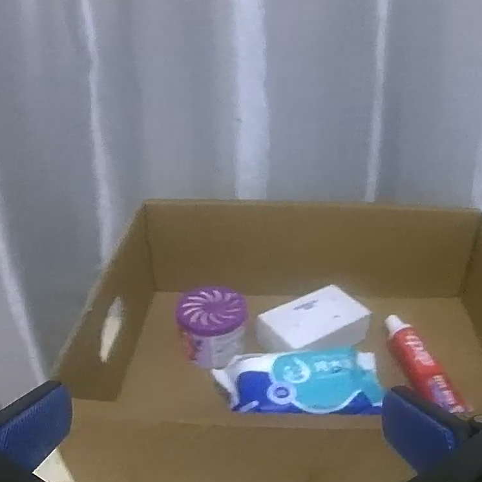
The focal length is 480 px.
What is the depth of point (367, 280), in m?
0.536
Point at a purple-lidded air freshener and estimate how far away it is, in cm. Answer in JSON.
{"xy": [209, 314], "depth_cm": 46.6}
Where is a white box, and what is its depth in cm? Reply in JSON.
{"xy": [324, 317], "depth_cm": 47.4}
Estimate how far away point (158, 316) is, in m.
0.539
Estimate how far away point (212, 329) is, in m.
0.452
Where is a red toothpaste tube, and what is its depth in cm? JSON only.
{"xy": [424, 373], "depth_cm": 41.2}
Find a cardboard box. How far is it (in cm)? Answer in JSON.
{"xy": [155, 437], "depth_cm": 30.6}
